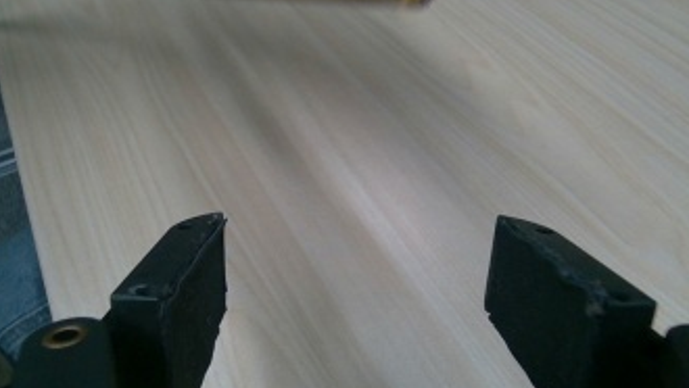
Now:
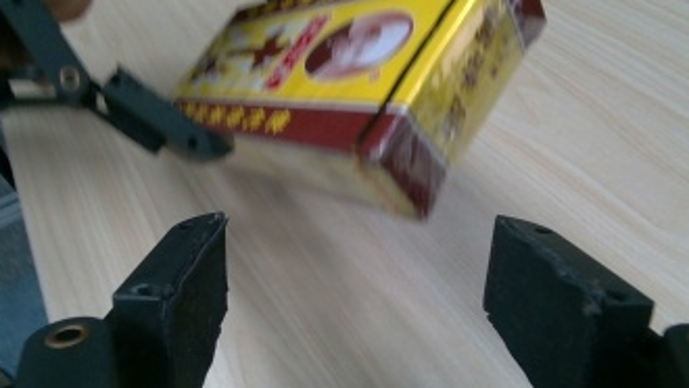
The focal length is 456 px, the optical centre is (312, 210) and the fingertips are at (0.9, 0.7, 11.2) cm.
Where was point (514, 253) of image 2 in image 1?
[517, 252]
